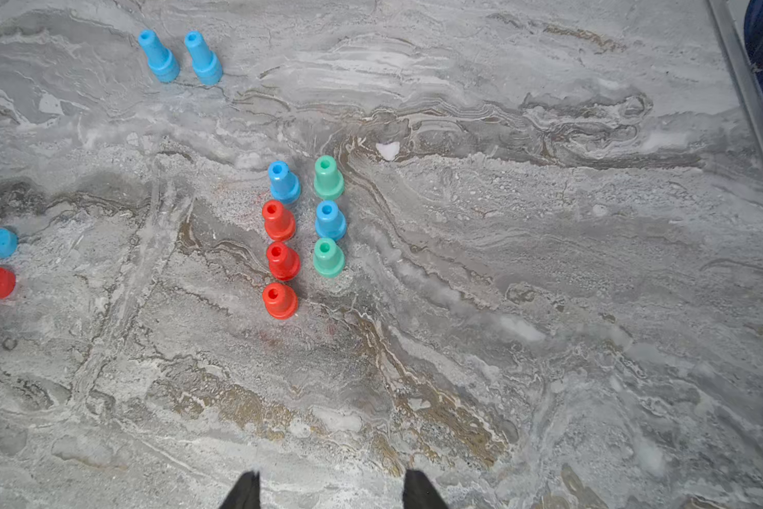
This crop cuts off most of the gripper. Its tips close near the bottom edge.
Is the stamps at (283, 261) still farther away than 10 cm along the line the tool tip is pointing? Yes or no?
yes

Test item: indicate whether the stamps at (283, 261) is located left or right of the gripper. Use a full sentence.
To line up with the stamps at (283, 261), the gripper must shift left.

